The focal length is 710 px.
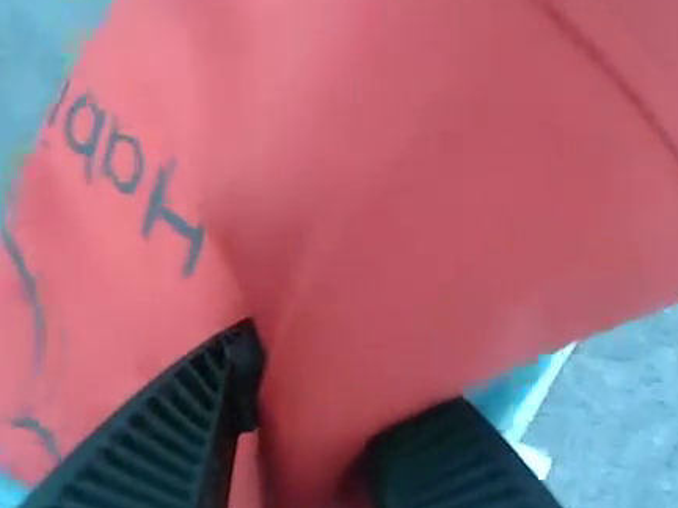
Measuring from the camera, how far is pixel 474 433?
10.2 centimetres

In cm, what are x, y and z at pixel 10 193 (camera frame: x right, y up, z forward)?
(-9.5, 1.8, 20.7)

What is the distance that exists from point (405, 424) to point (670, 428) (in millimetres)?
177

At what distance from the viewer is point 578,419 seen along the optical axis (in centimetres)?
24.0

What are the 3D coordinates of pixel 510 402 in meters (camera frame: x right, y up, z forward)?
(0.045, -0.039, 0.187)

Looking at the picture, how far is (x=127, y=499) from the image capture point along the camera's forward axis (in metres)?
0.09

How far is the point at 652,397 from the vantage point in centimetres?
24.2

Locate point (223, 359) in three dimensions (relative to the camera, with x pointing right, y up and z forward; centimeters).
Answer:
(-2.0, -1.8, 12.2)

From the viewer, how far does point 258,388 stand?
4.93 inches

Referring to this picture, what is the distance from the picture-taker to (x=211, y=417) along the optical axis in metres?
0.10

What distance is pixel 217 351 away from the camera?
0.404ft

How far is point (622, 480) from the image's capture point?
24.5 centimetres

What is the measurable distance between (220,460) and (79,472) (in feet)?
0.07

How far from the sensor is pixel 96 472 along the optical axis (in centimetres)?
9.1

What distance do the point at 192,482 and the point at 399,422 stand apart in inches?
1.27
